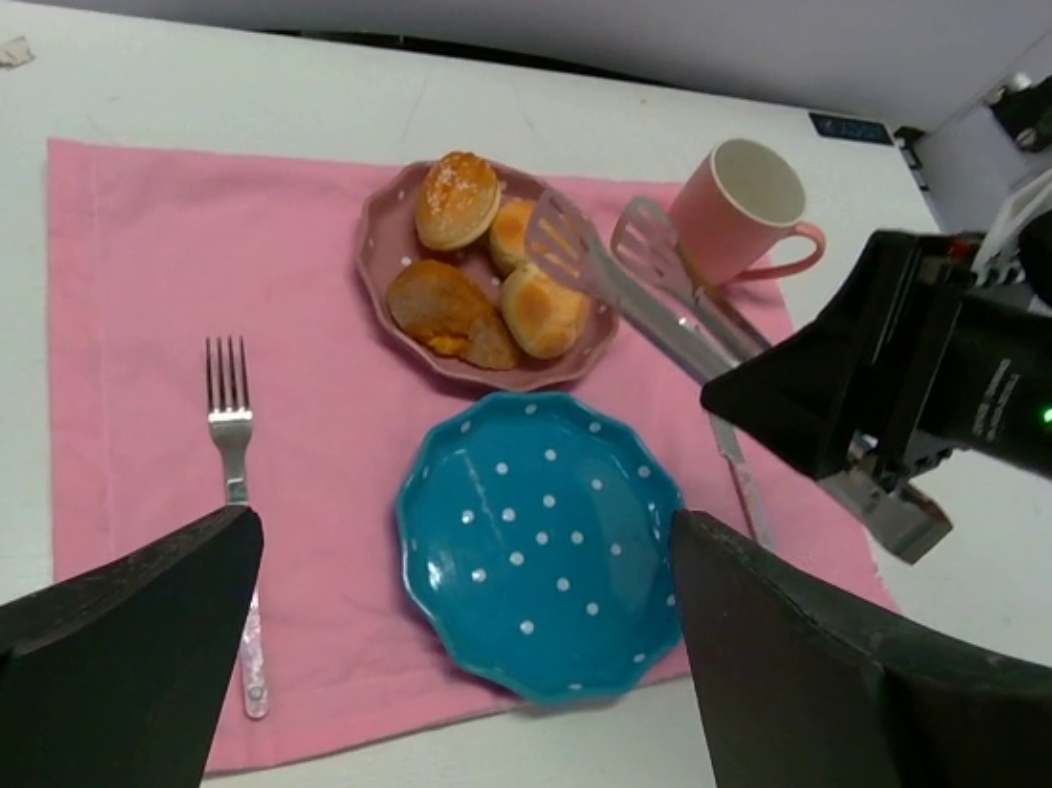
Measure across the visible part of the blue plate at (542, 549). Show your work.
Real span ~ 19.3 cm
Opposite edges: (539, 394), (539, 702)
Span in pixels = 702 - 394 = 308 px
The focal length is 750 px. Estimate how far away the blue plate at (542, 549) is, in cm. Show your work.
Depth = focal length * real span / span in pixels = 750 * 19.3 / 308 = 47.0 cm
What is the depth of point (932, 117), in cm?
82.0
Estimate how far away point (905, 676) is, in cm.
6.9
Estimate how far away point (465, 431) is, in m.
0.477
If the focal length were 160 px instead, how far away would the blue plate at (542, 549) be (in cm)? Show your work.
Depth = focal length * real span / span in pixels = 160 * 19.3 / 308 = 10.0 cm
